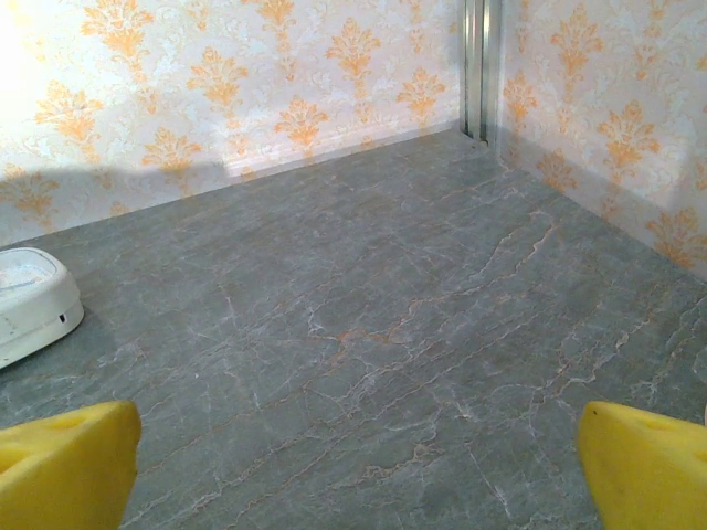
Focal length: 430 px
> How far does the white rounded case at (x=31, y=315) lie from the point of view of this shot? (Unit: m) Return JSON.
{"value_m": 0.265}
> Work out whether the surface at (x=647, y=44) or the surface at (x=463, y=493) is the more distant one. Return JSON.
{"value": "surface at (x=647, y=44)"}
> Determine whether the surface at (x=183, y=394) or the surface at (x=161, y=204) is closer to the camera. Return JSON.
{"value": "surface at (x=183, y=394)"}
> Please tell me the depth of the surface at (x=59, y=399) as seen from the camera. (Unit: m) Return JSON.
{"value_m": 0.246}
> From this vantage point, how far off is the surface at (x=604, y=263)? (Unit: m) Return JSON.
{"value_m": 0.274}
